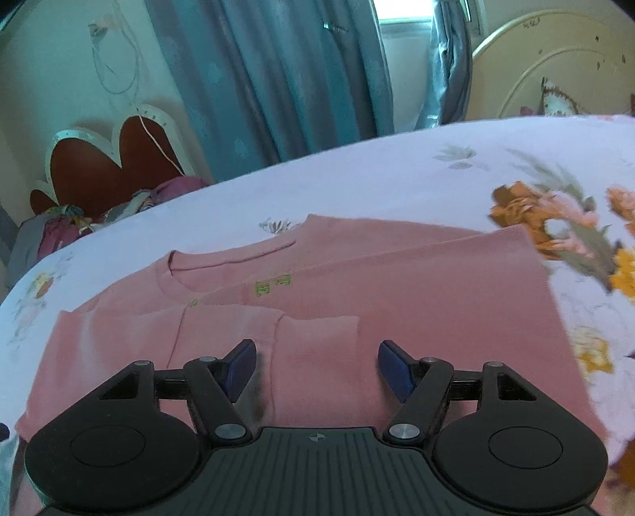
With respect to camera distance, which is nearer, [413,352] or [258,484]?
[258,484]

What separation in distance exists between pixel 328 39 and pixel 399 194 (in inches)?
37.20

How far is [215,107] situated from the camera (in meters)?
1.012

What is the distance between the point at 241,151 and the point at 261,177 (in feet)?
2.855

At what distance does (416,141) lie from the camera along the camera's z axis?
359 mm

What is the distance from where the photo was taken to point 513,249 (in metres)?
0.198

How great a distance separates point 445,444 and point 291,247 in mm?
228

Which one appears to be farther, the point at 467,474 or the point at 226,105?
the point at 226,105

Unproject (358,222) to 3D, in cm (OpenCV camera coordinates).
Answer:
(3.7, -4.8, 26.5)

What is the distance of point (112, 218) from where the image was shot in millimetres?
1136

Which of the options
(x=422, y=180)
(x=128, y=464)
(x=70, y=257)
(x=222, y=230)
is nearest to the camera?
(x=128, y=464)

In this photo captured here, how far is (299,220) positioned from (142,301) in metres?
0.186

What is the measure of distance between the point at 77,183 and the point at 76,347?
1.643 m

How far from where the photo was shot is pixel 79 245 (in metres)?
0.471

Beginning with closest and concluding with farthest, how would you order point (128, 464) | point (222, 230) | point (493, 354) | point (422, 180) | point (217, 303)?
point (128, 464), point (493, 354), point (217, 303), point (422, 180), point (222, 230)

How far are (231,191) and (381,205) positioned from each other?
224 mm

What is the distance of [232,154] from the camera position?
115.8 centimetres

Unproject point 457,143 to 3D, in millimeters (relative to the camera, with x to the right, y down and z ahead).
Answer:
(183, -173, 331)

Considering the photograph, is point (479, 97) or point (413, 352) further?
point (479, 97)

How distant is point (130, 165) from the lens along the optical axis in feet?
3.921

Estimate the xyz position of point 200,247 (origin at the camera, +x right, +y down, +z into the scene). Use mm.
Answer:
(-131, -31, 311)

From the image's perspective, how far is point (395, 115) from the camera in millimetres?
1057

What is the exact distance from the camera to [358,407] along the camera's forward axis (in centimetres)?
12.9
